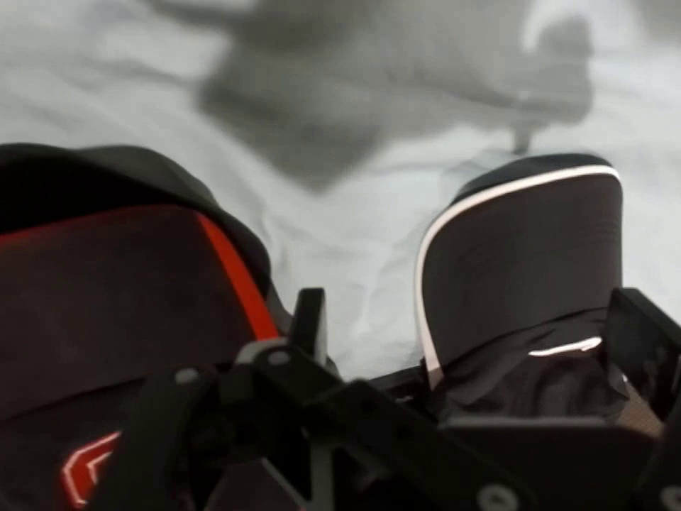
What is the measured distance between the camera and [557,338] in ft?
0.881

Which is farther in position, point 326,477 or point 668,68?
point 668,68

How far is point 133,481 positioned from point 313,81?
0.192 meters

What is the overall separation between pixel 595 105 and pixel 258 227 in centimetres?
18.2

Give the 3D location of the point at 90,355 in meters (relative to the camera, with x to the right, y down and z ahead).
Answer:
(-0.097, 0.039, 0.208)

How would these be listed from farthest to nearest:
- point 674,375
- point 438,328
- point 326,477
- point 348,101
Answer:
1. point 438,328
2. point 348,101
3. point 674,375
4. point 326,477

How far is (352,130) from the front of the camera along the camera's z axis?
0.250 meters

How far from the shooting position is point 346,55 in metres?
0.233

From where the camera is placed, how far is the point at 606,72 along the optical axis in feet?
0.813

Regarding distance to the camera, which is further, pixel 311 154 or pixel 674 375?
pixel 311 154

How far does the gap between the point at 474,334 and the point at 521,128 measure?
111 millimetres

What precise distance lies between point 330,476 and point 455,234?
0.641 feet

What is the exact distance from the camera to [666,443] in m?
0.077

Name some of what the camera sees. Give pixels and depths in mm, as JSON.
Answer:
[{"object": "black-and-orange cap", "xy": [64, 306], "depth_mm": 204}]

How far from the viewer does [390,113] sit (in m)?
0.248

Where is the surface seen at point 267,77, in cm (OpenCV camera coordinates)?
(-3.2, -7.9, 23.3)

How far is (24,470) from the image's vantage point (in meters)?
0.210

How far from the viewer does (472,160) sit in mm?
266
